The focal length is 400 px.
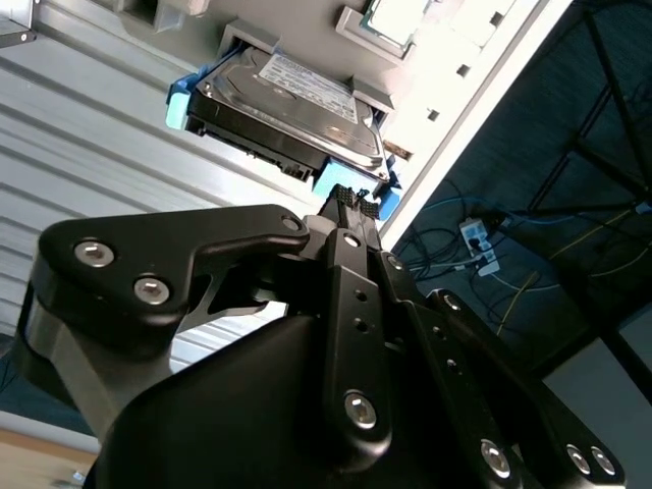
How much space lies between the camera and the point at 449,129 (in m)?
0.342

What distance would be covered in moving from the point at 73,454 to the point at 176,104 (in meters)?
1.164

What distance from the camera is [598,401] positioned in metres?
1.464

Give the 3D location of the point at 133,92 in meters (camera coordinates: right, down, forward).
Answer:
(-0.155, -0.122, 0.326)

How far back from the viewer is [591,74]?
1059mm

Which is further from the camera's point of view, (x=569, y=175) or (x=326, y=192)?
(x=569, y=175)

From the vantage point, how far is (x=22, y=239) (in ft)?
1.342

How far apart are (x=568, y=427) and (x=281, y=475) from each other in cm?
6.6

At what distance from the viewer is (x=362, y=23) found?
11.01 inches

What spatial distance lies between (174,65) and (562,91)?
44.05 inches

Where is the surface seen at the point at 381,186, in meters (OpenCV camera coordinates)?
(0.028, -0.027, 0.198)

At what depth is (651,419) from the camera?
50.99 inches

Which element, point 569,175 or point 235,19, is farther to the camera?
point 569,175

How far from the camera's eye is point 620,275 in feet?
4.672

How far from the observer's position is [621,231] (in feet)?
4.252

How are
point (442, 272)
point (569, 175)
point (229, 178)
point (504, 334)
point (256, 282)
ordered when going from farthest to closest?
point (504, 334) > point (442, 272) > point (569, 175) > point (229, 178) > point (256, 282)

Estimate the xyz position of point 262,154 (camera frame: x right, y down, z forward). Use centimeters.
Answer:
(-2.9, -4.2, 19.1)

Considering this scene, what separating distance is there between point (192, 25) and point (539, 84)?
3.509ft

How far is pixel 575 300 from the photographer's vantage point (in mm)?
1332

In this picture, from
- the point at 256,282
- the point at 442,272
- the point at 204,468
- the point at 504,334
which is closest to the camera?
the point at 204,468

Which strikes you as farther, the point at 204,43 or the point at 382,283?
the point at 204,43

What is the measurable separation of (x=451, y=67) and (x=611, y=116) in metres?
1.088

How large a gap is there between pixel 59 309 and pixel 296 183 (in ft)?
1.010
